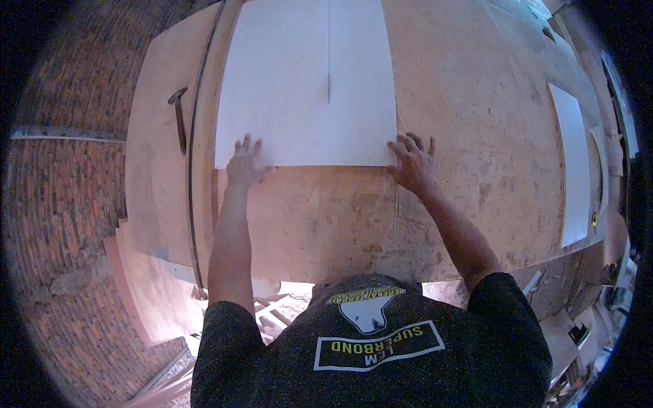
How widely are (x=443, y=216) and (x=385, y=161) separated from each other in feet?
0.692

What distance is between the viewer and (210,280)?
320mm

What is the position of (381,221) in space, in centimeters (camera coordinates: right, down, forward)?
(15.5, 4.1, 55.6)

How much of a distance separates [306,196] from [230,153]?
26.4 cm

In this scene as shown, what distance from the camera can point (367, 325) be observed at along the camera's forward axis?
0.244m

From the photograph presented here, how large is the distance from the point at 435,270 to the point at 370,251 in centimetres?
21.9

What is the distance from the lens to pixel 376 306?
0.283 metres

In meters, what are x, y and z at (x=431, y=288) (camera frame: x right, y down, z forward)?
(0.753, 0.578, 1.243)

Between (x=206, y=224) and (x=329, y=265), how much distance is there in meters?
0.404

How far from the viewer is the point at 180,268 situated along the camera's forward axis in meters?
0.654

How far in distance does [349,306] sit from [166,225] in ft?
2.476

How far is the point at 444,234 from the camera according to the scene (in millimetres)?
400

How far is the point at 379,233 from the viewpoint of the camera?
559 millimetres

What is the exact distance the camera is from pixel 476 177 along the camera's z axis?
0.500m

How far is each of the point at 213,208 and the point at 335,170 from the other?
1.263 ft

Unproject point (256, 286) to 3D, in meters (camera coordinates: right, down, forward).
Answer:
(-0.223, 0.267, 0.628)

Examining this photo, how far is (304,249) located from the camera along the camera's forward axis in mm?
590

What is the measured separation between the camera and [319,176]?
562 millimetres
